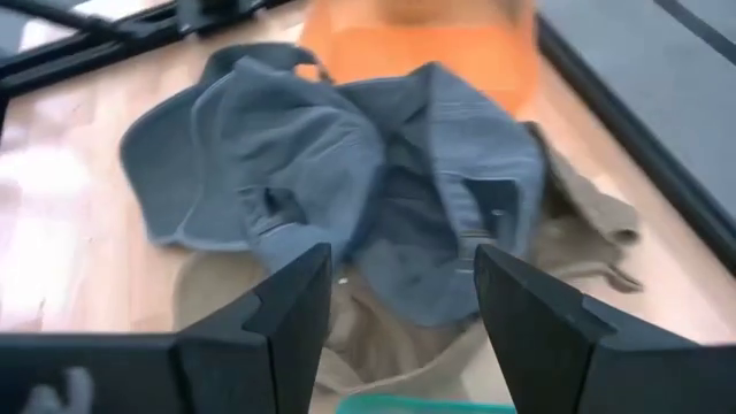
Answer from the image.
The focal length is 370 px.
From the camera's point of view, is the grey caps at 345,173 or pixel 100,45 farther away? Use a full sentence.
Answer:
Ranking pixel 100,45 and the grey caps at 345,173 by depth, the farther comes out as pixel 100,45.
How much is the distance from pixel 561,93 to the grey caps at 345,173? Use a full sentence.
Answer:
The direct distance between pixel 561,93 and the grey caps at 345,173 works out to 29.7 centimeters.
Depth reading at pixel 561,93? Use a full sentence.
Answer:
Seen from the camera, pixel 561,93 lies at a depth of 42.6 centimeters.
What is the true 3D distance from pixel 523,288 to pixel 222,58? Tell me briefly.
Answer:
Pixel 523,288 and pixel 222,58 sit about 40.6 centimeters from each other.
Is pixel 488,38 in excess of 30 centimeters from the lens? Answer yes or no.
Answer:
yes
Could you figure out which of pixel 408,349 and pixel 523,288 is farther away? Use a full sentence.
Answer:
Of pixel 408,349 and pixel 523,288, the one with the larger depth is pixel 408,349.
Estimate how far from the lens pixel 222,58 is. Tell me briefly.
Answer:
The distance from the camera to pixel 222,58 is 39.5 centimeters.
